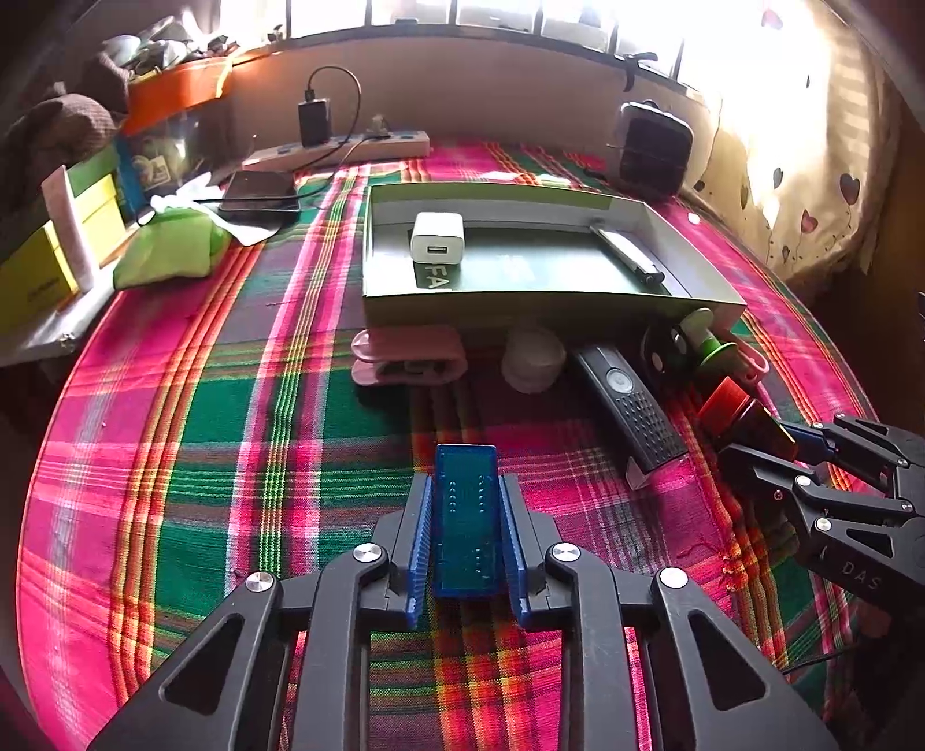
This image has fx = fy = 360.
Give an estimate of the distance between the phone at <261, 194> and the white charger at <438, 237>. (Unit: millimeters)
The distance is about 199 millimeters.

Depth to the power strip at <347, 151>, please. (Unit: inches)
Approximately 14.3 inches.

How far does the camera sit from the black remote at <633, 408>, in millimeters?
Somewhere near 134 millimeters.

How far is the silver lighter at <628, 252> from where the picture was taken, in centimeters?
23.9 centimeters from the camera.

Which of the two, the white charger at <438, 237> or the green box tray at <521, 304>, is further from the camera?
The white charger lies farther out.

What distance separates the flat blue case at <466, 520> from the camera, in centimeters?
11.2 centimeters.

